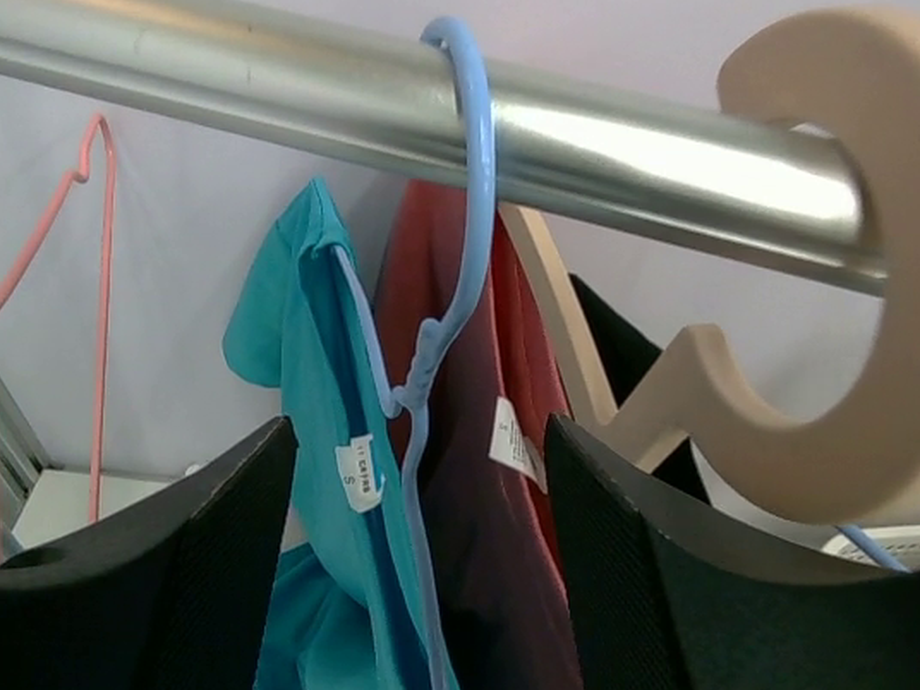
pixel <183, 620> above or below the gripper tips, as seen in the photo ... Below.
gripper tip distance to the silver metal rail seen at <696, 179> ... 7.9 cm.
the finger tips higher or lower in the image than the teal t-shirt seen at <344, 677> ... Higher.
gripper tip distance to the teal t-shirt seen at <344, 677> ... 34.7 cm.
